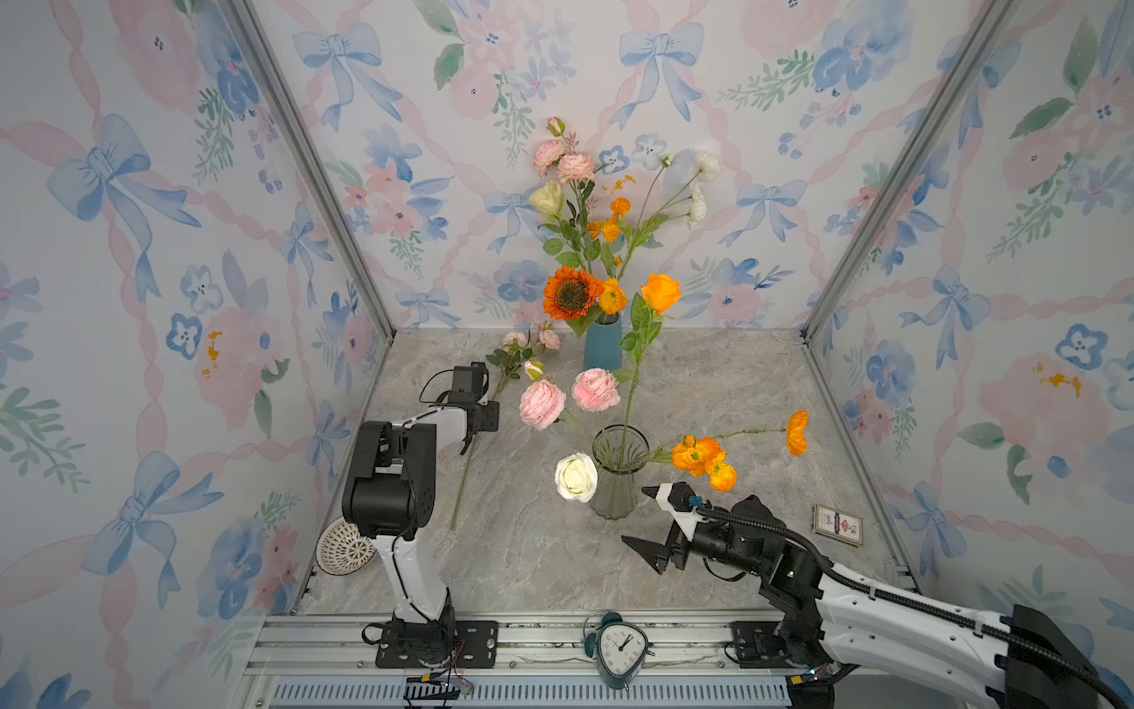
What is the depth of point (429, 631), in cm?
64.6
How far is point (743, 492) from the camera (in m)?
0.938
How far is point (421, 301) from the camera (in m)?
1.191
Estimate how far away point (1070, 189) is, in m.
0.609
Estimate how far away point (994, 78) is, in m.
0.725
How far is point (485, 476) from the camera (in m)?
0.958
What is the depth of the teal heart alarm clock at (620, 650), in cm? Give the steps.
Opposite edges: (599, 670), (641, 629)
Physical size ≈ 9.2 cm
Size in pixels = sqrt((641 - 599)^2 + (670 - 629)^2) = 59 px
Focal length ≈ 440 px
Distance = focal length * physical size / size in pixels = 440 * 9.2 / 59 = 68.6 cm
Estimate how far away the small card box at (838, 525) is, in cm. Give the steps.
Opposite edges: (812, 518), (863, 532)
Physical size ≈ 10.0 cm
Size in pixels = sqrt((863 - 812)^2 + (532 - 518)^2) = 53 px
Distance = focal length * physical size / size in pixels = 440 * 10.0 / 53 = 83.0 cm
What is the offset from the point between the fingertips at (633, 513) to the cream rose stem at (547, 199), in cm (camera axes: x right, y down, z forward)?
-15.1, -56.9, 10.5
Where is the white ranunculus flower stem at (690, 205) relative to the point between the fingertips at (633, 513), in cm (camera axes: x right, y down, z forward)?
12.7, -56.2, 11.5
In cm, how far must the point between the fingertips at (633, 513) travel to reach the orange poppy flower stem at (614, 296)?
36.4
